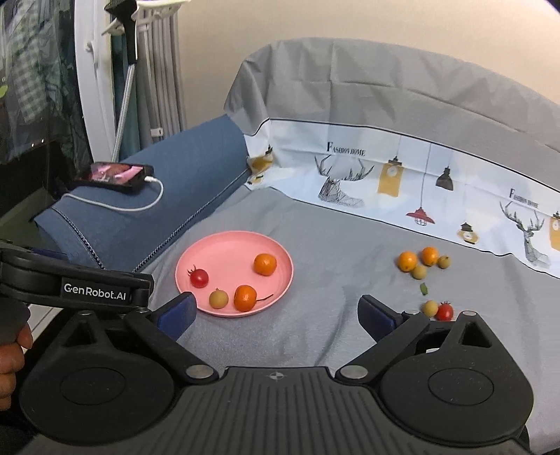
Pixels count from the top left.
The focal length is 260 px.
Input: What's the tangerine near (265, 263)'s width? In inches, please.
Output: about 1.5 in
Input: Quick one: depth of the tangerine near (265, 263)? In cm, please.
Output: about 43.4 cm
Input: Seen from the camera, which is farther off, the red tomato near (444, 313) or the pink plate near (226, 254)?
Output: the pink plate
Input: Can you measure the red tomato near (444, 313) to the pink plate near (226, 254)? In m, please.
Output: about 0.398 m
